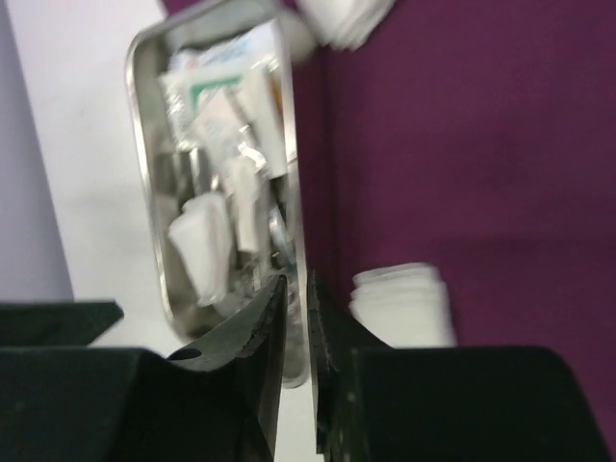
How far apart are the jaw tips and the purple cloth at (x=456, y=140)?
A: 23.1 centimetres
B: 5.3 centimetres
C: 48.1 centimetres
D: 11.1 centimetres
D
